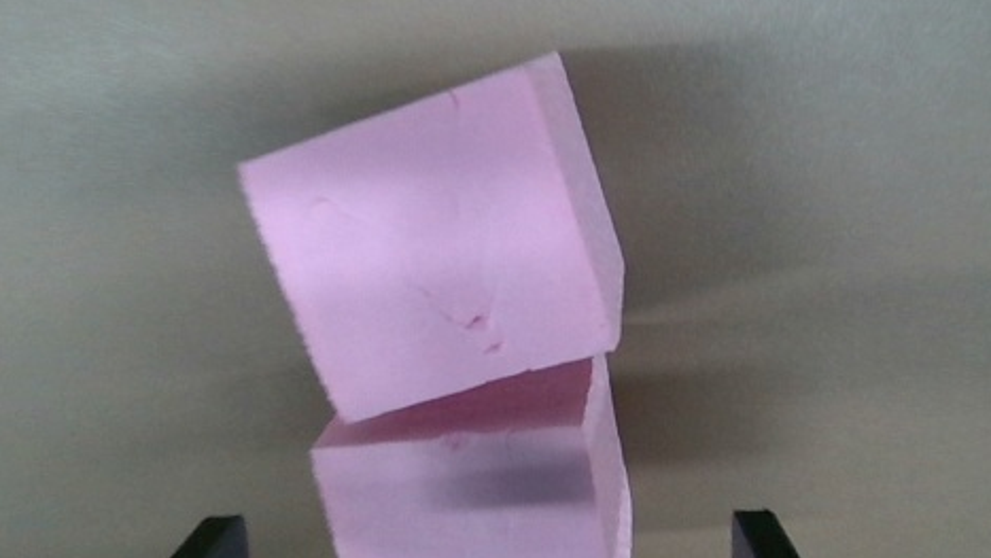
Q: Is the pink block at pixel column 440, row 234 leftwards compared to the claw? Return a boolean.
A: true
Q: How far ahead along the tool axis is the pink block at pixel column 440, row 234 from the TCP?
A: 0.008 metres
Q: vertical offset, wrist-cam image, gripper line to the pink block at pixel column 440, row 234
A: 0.057 metres up
